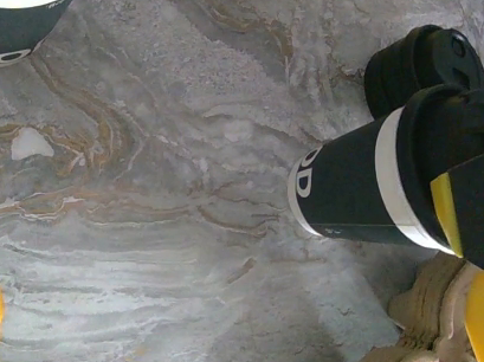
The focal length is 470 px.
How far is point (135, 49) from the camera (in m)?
0.30
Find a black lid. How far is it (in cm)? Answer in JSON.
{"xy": [450, 124], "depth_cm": 23.0}
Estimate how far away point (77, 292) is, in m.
0.25
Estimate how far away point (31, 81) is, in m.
0.26
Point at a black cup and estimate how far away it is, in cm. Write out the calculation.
Location: (360, 188)
Edges: (392, 241), (410, 99)
Size in the image = sqrt((410 - 392)^2 + (241 - 99)^2) = 143 px
True size: about 7.7 cm
Distance from the camera = focal length * true size / size in the image = 470 * 7.7 / 143 = 25.3 cm
